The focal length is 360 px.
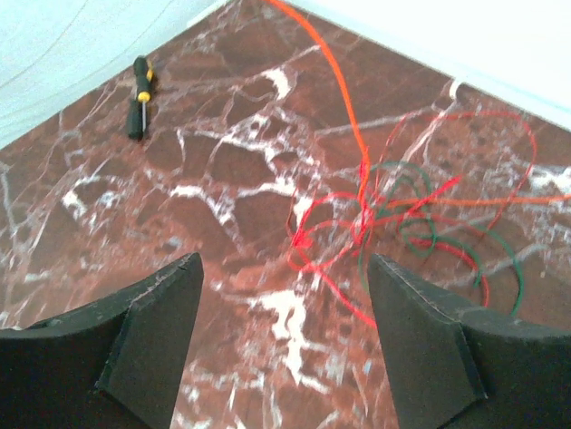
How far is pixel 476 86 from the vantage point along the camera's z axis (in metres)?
0.364

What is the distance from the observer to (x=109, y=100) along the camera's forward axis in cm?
51.7

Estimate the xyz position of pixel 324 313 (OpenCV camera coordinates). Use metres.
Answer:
(0.031, 0.077, 0.278)

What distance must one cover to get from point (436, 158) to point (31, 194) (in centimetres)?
47.6

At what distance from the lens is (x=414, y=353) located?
69mm

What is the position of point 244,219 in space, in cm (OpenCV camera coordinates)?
(-4.0, 0.5, 34.4)

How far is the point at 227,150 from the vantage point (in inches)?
15.81

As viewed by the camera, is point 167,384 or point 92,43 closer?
point 167,384

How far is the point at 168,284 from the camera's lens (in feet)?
0.352

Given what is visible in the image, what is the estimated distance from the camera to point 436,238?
288 mm

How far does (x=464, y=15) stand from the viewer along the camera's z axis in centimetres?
35.7

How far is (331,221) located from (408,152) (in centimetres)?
10.3

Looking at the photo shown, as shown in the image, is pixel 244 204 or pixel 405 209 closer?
pixel 405 209

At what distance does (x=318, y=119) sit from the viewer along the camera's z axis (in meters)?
0.393

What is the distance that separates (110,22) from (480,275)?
2.037 ft

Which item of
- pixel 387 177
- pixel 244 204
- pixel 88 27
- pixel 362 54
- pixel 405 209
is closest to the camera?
pixel 405 209

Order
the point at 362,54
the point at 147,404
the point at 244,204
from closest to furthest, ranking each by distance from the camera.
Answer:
the point at 147,404, the point at 244,204, the point at 362,54

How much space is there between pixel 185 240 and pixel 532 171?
12.52 inches

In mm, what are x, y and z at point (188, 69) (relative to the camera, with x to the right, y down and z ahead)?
(-138, -208, 509)

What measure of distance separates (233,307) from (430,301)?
23.1 centimetres

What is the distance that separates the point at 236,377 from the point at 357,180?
0.200m

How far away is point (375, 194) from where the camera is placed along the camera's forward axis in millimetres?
324
